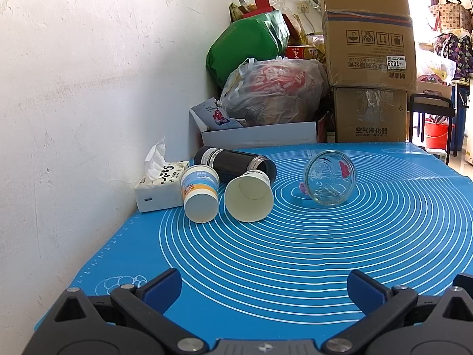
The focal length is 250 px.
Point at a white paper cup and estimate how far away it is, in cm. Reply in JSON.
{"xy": [249, 199], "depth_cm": 35.0}
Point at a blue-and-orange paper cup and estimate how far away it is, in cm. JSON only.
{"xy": [199, 196], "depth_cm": 35.1}
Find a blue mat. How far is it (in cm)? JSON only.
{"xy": [299, 254], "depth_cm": 28.5}
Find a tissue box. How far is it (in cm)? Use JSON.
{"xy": [159, 190], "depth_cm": 41.3}
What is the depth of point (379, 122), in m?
0.715
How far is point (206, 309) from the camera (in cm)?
22.3
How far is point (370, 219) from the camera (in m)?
0.331
